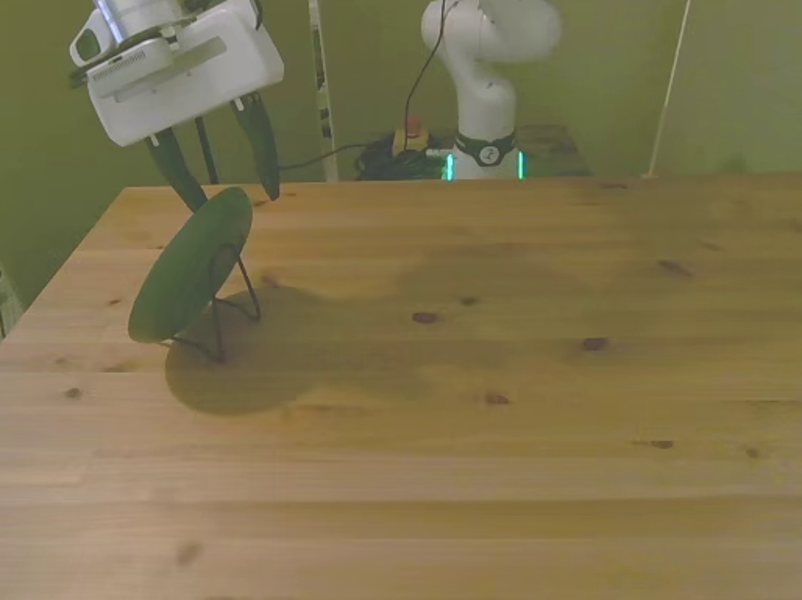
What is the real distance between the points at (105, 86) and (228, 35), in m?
0.153
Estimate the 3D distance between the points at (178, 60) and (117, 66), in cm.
6.3
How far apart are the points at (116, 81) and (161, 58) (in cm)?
6.1
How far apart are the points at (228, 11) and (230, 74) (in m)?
0.052
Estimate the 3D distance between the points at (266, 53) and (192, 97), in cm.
8.3
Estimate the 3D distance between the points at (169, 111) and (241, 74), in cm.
9.0
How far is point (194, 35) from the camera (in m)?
0.534
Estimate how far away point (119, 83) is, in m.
0.582
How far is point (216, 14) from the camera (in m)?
0.521
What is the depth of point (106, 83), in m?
0.585
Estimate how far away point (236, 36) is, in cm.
52.1
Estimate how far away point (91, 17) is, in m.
0.540
